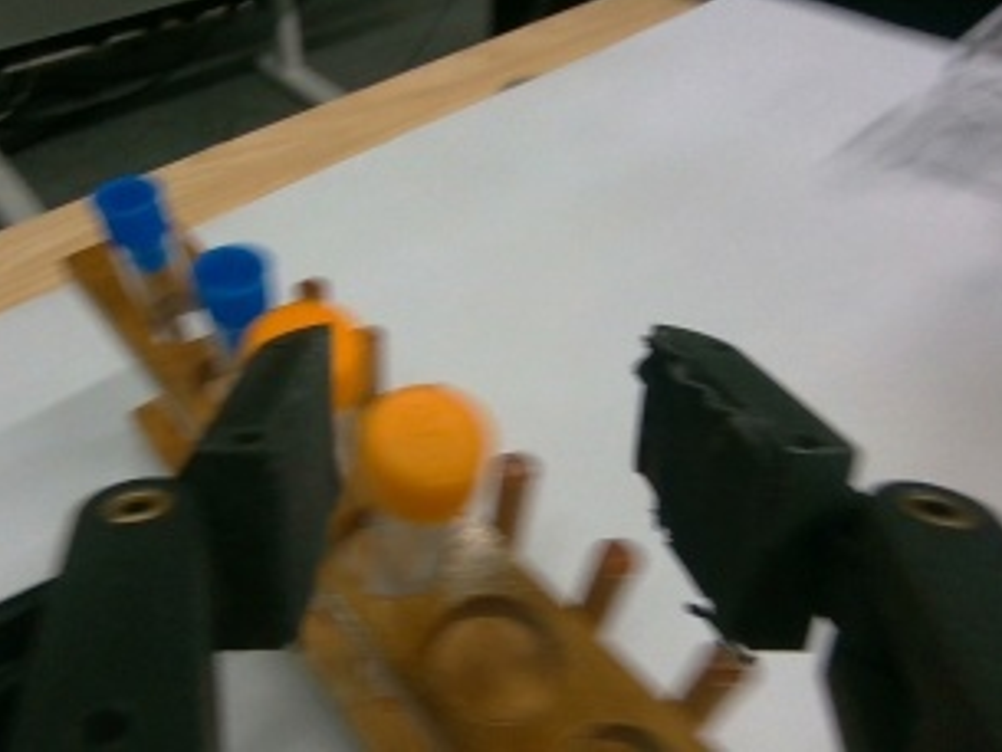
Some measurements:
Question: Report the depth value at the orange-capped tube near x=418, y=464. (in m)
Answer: It's roughly 0.111 m from the lens.

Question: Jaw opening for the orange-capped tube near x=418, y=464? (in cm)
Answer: My estimate is 1.6 cm.

